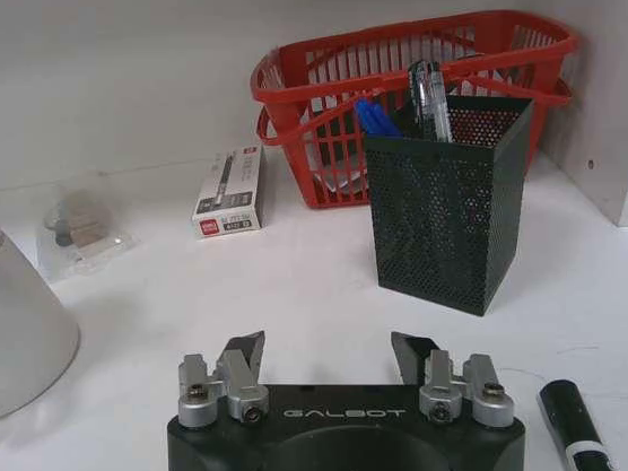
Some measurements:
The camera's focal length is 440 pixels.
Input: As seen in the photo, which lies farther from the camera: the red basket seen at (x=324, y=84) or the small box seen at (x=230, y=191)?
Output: small box
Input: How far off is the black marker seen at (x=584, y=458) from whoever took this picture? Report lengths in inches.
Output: 6.9
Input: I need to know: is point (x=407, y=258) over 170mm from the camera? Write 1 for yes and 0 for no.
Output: 1
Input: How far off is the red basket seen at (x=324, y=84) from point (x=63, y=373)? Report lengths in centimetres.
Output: 26.3
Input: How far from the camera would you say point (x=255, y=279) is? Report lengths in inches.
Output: 13.1
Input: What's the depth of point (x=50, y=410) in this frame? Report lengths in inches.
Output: 10.1
